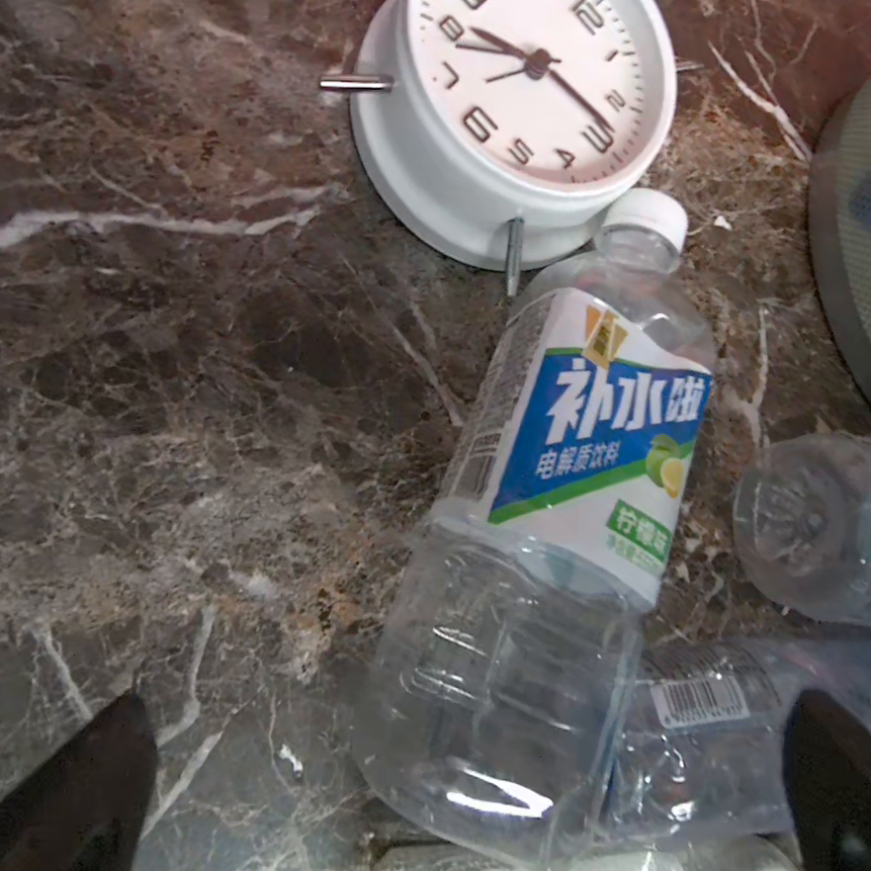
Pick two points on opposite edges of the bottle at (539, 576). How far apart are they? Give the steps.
Physical span ≈ 19.4 cm
Opposite edges: (449, 840), (670, 199)
Apparent span = sqrt((670 - 449)^2 + (840 - 199)^2) = 678 px
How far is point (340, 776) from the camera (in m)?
0.209
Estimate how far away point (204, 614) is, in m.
0.205
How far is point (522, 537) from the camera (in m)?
0.179
